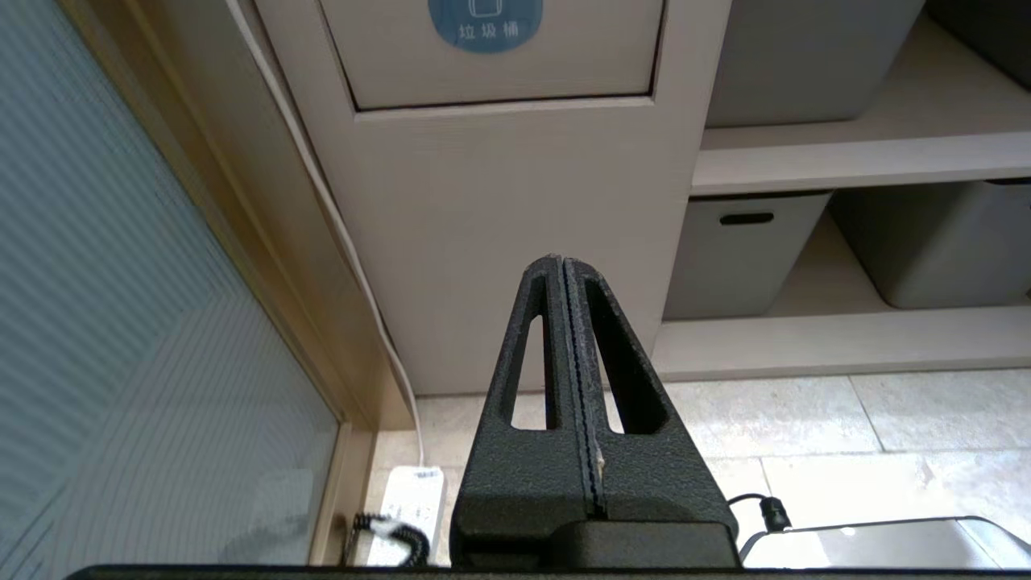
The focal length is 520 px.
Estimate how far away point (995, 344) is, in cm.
88.3
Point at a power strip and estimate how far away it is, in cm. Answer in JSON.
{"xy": [411, 511], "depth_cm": 78.4}
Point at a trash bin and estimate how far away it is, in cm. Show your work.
Location: (491, 48)
Endpoints: (337, 55), (655, 55)
Size in the image = 655 - 337 = 318 px
True size: about 29.2 cm
Distance from the camera = focal length * true size / size in the image = 520 * 29.2 / 318 = 47.7 cm
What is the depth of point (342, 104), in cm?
50.4
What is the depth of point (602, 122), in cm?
51.8
